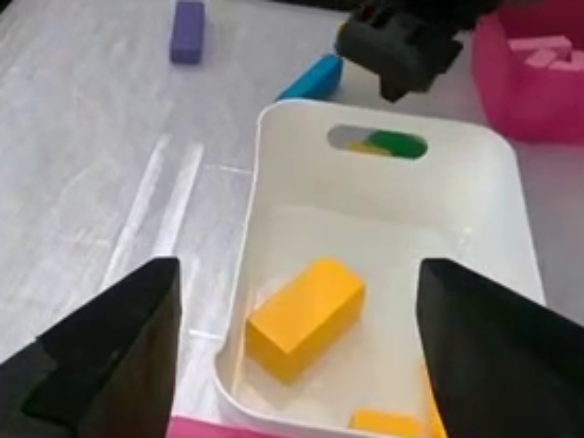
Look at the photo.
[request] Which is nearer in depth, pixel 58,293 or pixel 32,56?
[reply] I'd say pixel 58,293.
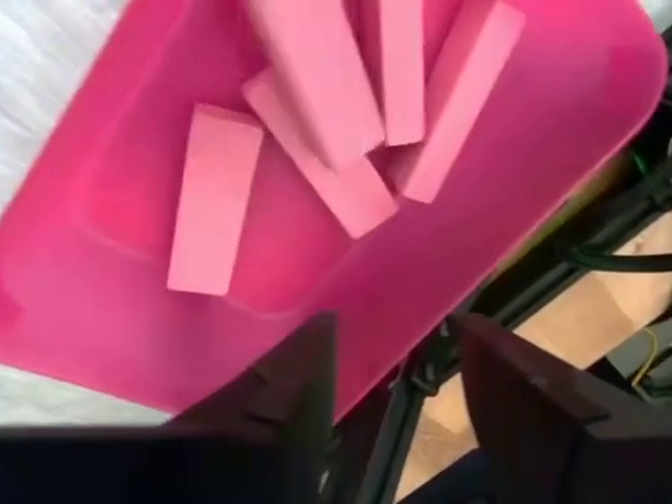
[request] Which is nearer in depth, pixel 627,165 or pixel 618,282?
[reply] I'd say pixel 627,165.
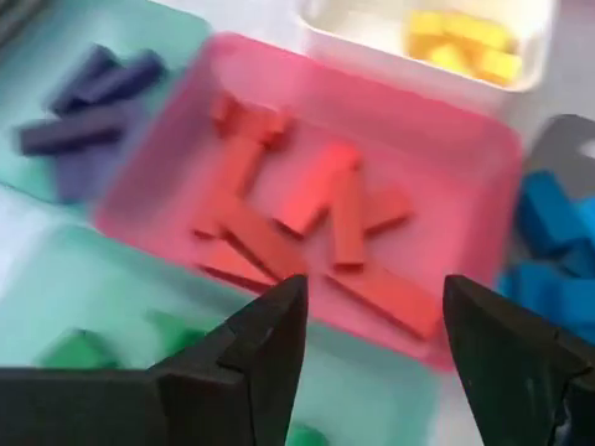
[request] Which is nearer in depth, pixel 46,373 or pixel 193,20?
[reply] I'd say pixel 46,373.
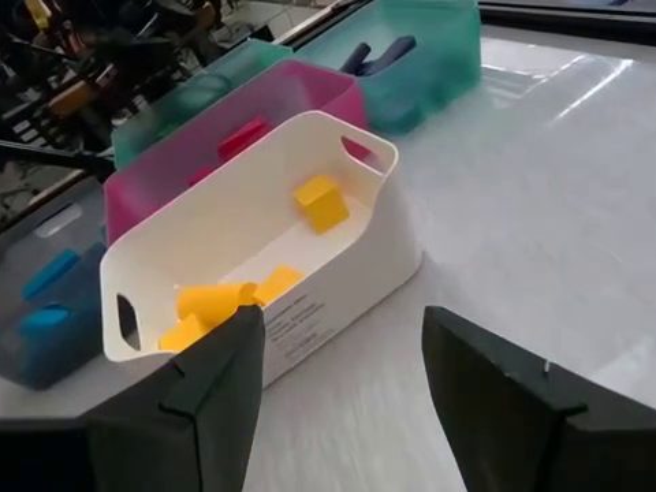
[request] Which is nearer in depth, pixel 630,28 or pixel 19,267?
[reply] I'd say pixel 630,28.
